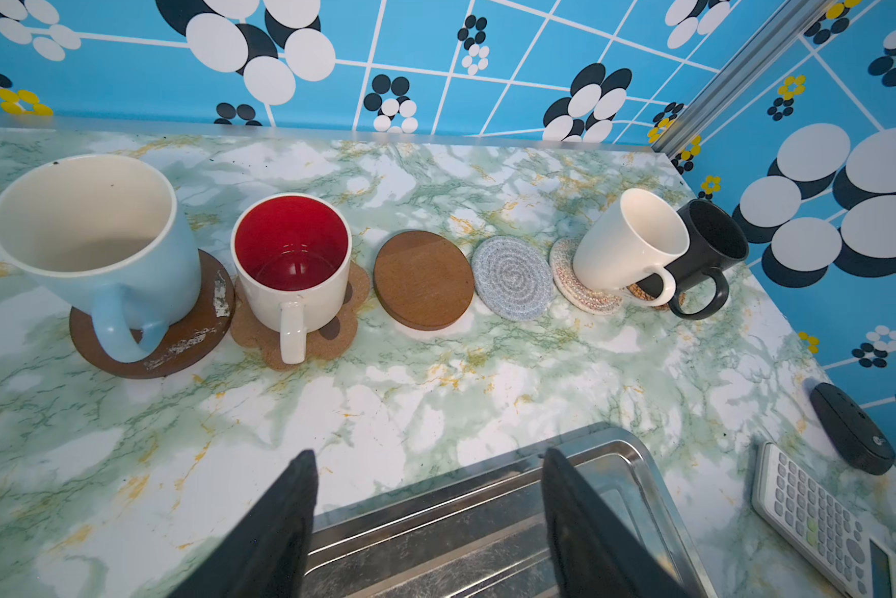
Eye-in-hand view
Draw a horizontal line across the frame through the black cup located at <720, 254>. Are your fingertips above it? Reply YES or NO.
NO.
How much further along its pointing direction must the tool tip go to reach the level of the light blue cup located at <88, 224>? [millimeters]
About 162 mm, forward only.
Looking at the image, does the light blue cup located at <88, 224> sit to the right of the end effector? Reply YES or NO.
NO
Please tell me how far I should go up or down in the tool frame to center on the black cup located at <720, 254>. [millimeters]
In the gripper frame, the vertical correction needed to align with the black cup located at <720, 254> is 63 mm down.
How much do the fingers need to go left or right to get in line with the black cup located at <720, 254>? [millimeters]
Looks like 321 mm right.
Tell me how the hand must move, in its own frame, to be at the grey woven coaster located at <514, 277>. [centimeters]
The gripper should go 10.8 cm right, 9.9 cm down and 29.7 cm forward.
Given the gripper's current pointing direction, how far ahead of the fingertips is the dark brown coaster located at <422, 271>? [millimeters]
It's 270 mm.
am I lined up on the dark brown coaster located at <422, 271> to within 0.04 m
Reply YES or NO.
NO
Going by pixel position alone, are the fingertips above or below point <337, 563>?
In the photo, the fingertips are above point <337, 563>.
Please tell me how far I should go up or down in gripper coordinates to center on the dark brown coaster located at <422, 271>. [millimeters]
It's 78 mm down in the gripper's frame.
